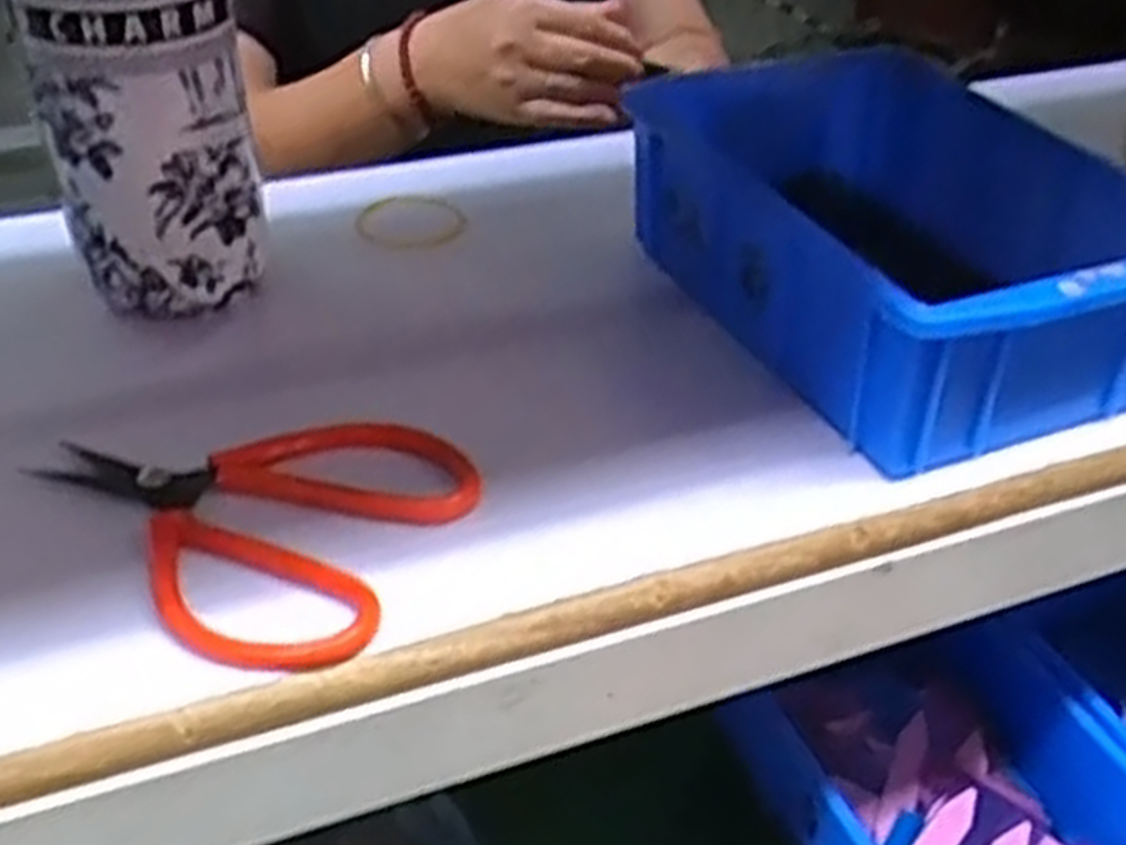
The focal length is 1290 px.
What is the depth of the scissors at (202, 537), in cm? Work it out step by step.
Edges: (34, 477), (455, 446)
True span across the line of sight ~ 12.1 cm
Span in pixels = sqrt((455 - 34)**2 + (477 - 446)**2) = 422 px
Distance = focal length * true span / span in pixels = 1290 * 12.1 / 422 = 37.0 cm
